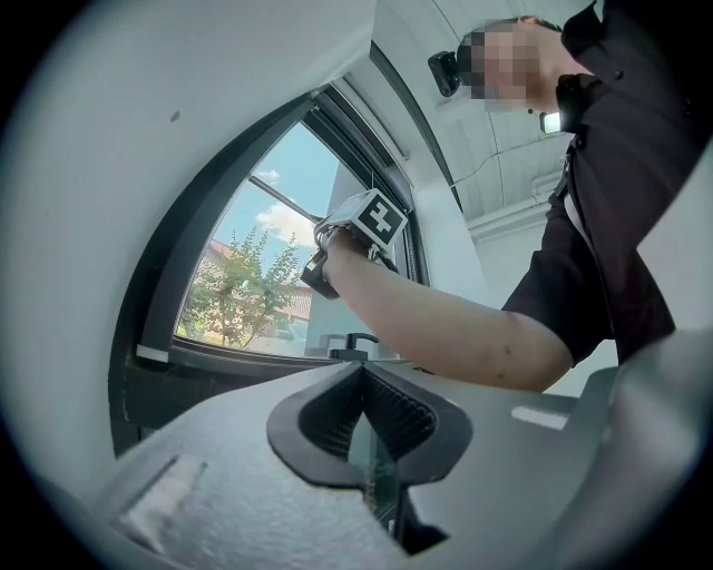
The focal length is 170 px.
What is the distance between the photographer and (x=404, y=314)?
16.4cm

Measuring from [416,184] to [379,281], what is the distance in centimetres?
108.4

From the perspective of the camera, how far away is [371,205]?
20.3 cm

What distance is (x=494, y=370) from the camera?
0.371ft

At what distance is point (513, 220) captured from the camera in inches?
61.86

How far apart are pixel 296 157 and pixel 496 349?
0.653 meters

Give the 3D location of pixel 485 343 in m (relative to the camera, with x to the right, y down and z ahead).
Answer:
(0.108, 0.054, 0.123)

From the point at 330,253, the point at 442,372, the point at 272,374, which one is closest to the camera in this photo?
the point at 442,372

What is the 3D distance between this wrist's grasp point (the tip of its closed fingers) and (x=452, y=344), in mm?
79

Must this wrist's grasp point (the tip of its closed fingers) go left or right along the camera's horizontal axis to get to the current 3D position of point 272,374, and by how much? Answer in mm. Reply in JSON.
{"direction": "left", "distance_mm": 117}

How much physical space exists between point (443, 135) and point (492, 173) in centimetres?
92.0

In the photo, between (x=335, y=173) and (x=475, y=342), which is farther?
(x=335, y=173)

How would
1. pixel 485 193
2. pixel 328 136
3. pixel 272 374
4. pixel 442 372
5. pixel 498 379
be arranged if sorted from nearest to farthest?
pixel 498 379 → pixel 442 372 → pixel 272 374 → pixel 328 136 → pixel 485 193

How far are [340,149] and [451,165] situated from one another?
52.51 inches

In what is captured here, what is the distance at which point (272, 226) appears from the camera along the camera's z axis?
1.186ft

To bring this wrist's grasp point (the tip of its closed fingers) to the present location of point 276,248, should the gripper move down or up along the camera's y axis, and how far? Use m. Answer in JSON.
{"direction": "up", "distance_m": 0.131}

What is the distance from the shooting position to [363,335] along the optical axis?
401 millimetres

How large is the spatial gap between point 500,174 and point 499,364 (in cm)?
241.5

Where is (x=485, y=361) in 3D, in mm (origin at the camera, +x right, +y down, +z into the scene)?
(107, 69, 119)

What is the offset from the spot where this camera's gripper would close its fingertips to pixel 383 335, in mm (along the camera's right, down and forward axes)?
(16, 6, 68)

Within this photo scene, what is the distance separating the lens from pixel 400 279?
0.190 metres

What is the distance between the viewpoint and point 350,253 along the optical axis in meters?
0.228

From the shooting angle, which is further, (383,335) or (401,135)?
(401,135)

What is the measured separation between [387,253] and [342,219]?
72 mm

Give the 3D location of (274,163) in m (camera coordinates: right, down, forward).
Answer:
(-0.241, -0.330, 0.379)

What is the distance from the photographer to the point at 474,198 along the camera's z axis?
173.8 cm
